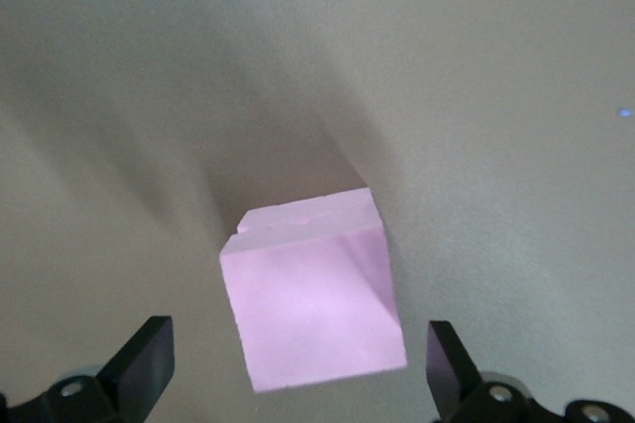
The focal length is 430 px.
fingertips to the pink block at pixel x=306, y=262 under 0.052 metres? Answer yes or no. yes
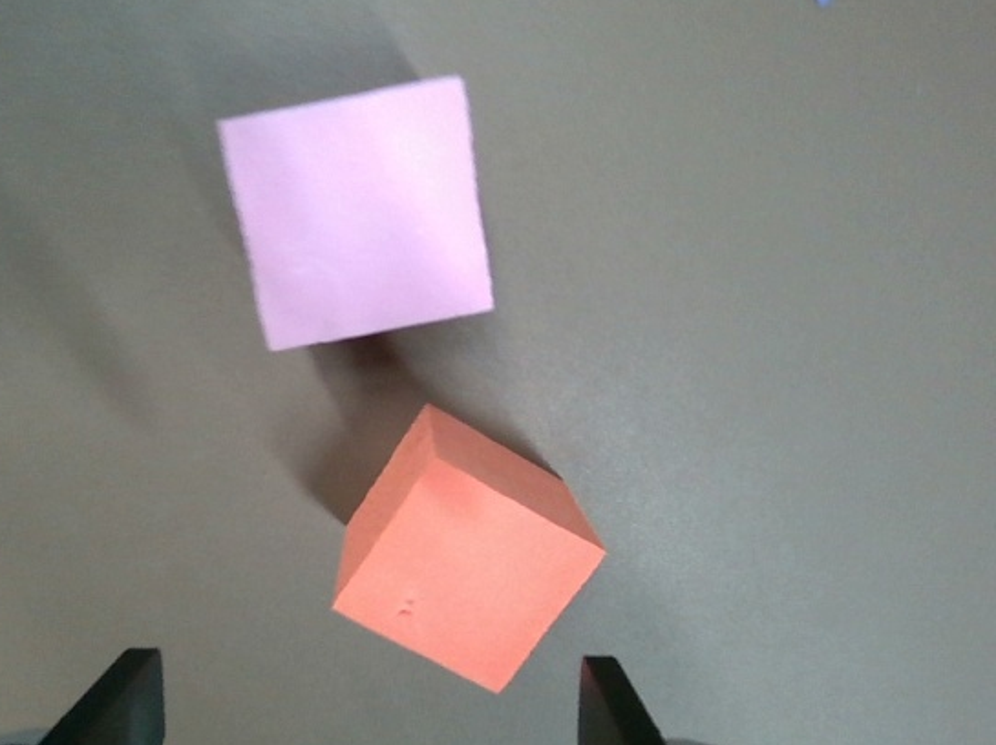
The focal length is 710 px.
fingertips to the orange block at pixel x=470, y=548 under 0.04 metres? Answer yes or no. no
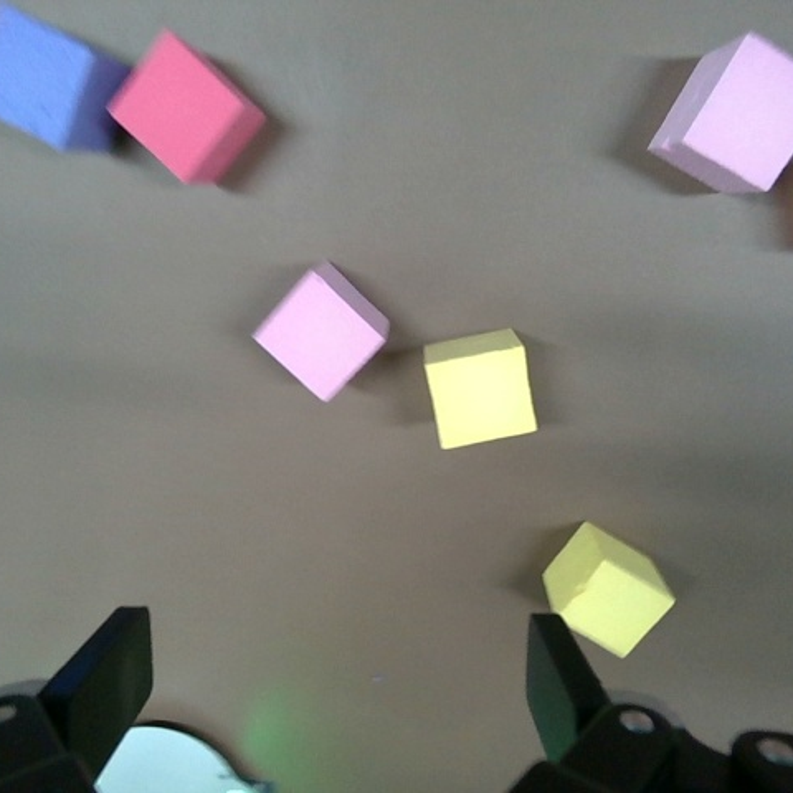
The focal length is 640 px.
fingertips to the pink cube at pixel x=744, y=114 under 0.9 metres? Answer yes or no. yes
